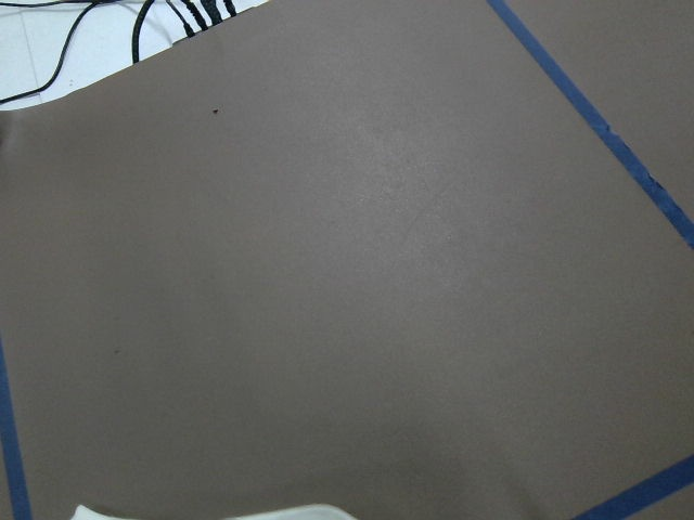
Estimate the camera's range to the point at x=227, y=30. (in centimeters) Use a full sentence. The depth of the point at x=227, y=30 is 38.8cm.
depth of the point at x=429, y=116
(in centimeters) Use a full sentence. The depth of the point at x=429, y=116 is 33.1cm.
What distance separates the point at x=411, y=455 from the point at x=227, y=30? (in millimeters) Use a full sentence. Between the point at x=411, y=455 and the point at x=227, y=30, the distance is 332mm.
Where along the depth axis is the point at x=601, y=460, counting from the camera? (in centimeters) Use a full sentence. The distance from the camera to the point at x=601, y=460 is 24.2cm.
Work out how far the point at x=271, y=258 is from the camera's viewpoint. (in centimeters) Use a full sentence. Relative to the camera, the point at x=271, y=258 sits at a depth of 31.0cm.
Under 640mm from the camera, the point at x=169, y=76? yes
